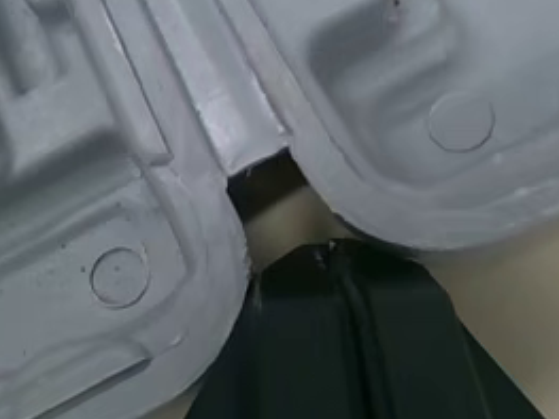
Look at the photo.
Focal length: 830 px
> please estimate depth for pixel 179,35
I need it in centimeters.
9.9 centimeters
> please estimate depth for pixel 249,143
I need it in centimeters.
9.3 centimeters
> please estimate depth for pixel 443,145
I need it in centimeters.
9.9 centimeters
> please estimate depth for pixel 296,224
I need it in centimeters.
10.8 centimeters
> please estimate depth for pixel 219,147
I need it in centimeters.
9.2 centimeters
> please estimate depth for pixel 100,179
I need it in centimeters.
10.6 centimeters
